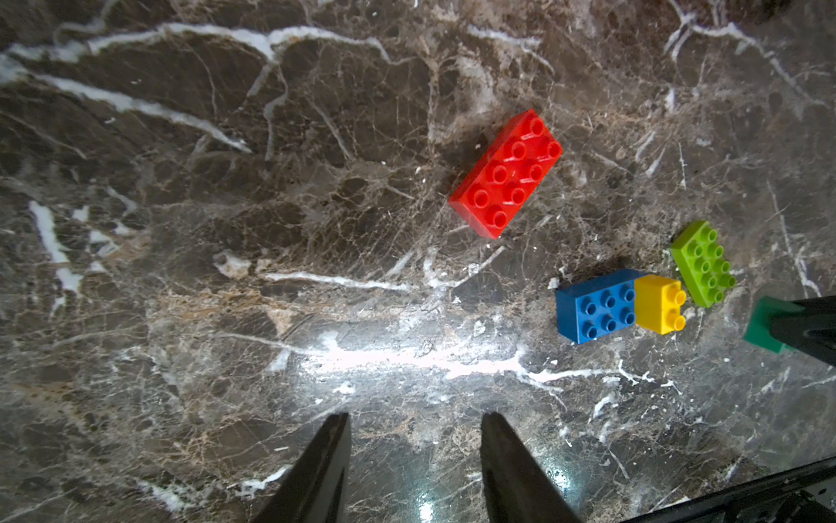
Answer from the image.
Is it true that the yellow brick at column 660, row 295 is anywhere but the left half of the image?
Yes.
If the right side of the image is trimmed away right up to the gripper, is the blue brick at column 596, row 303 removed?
Yes.
